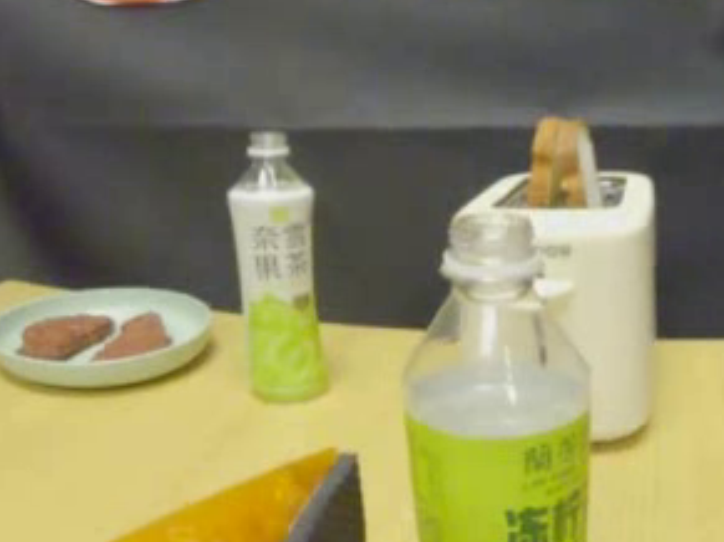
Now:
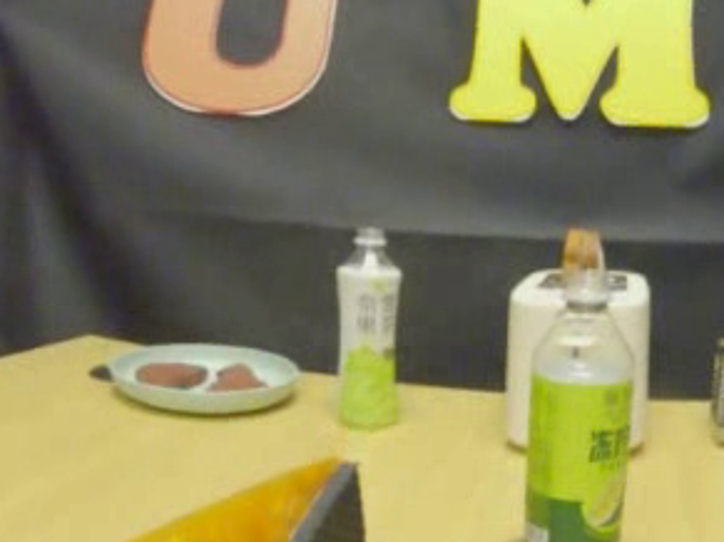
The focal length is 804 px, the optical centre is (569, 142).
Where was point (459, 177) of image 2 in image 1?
[421, 57]
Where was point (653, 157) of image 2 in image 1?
[664, 18]
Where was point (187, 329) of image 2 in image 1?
[113, 266]
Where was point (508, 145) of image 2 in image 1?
[481, 13]
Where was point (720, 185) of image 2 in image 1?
out of view
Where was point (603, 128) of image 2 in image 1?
out of view
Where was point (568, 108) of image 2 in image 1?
out of view
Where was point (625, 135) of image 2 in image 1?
out of view
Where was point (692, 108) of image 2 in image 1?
out of view
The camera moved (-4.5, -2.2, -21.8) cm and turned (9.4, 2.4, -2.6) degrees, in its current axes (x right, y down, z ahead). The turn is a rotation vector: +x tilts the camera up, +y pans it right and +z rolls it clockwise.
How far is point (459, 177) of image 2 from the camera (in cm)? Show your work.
Same point in image 1: (421, 57)
Lens distortion: too large to triangulate
Depth by eye ≈ 100.4 cm
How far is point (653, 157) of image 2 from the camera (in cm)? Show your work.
Same point in image 1: (664, 18)
Lens distortion: too large to triangulate
Depth by eye ≈ 101.2 cm
